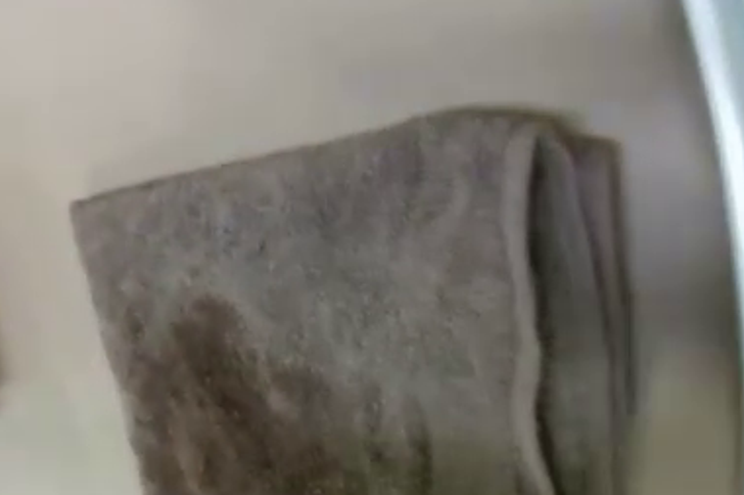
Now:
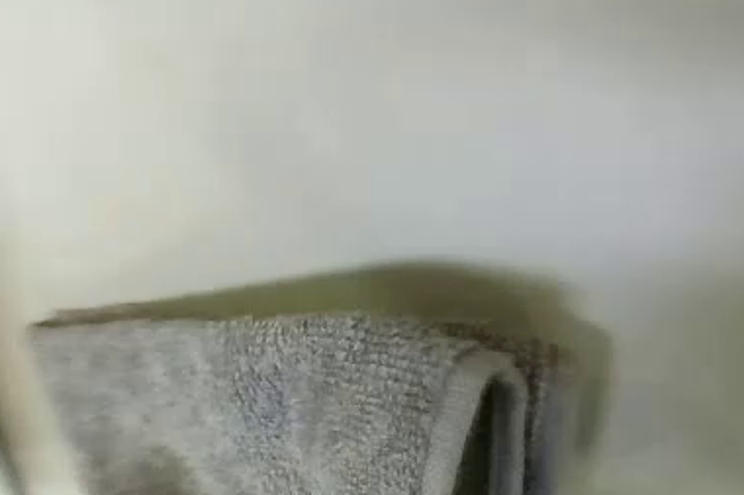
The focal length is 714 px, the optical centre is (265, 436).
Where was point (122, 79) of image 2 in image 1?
[67, 4]
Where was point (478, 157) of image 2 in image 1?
[328, 14]
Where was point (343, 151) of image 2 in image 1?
[230, 28]
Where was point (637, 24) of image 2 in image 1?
out of view
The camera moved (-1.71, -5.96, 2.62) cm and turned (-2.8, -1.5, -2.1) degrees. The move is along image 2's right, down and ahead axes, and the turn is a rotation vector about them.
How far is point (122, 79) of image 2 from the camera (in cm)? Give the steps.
Same point in image 1: (67, 4)
Lens distortion: too large to triangulate
Depth by eye ≈ 16.2 cm
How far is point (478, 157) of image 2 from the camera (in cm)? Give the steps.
Same point in image 1: (328, 14)
Lens distortion: too large to triangulate
Depth by eye ≈ 12.7 cm
